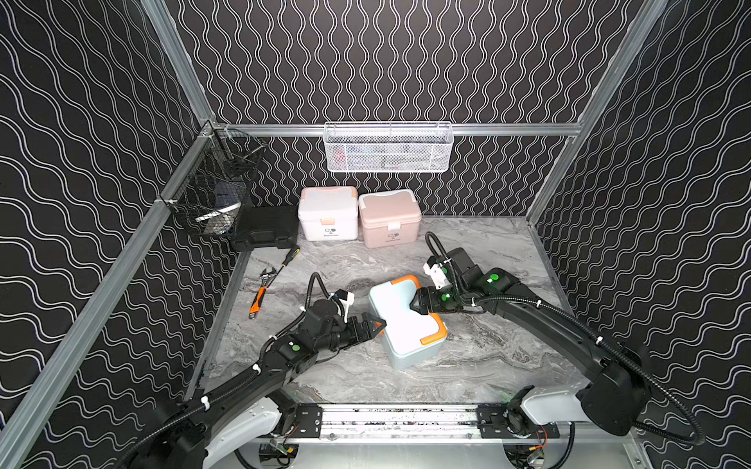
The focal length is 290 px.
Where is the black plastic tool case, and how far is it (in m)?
(264, 225), 1.197 m
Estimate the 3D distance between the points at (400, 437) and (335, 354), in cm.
28.8
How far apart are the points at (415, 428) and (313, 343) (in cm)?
37.2
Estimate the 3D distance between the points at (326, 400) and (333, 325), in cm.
28.1
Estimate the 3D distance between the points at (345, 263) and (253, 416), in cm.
59.1
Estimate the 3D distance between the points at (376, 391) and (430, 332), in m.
0.232
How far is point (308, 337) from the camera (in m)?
0.631
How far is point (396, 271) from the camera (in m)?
1.068
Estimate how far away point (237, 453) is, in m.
0.713
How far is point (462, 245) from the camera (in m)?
1.144
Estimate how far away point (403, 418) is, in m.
0.767
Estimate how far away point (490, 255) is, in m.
1.121
